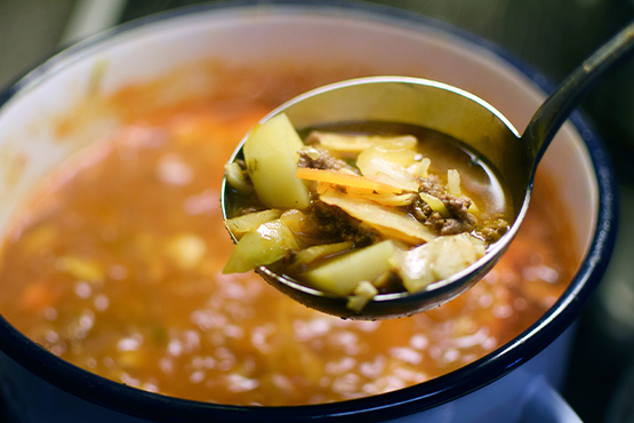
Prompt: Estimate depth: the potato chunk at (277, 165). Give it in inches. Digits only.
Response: 9.1

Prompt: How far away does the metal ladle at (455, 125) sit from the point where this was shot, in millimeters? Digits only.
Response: 255

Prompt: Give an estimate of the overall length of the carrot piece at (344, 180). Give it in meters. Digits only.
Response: 0.030

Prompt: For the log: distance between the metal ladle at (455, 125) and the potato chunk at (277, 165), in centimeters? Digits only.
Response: 6.4

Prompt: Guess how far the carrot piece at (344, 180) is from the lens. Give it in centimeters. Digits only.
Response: 22.2

